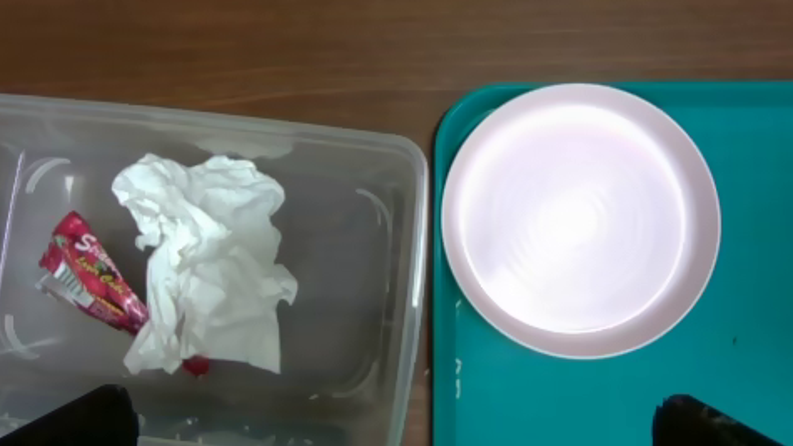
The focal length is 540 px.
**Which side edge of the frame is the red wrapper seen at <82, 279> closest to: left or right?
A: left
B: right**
A

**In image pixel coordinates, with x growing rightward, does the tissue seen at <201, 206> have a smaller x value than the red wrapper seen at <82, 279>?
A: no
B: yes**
A

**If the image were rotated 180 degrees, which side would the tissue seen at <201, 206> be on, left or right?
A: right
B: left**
A

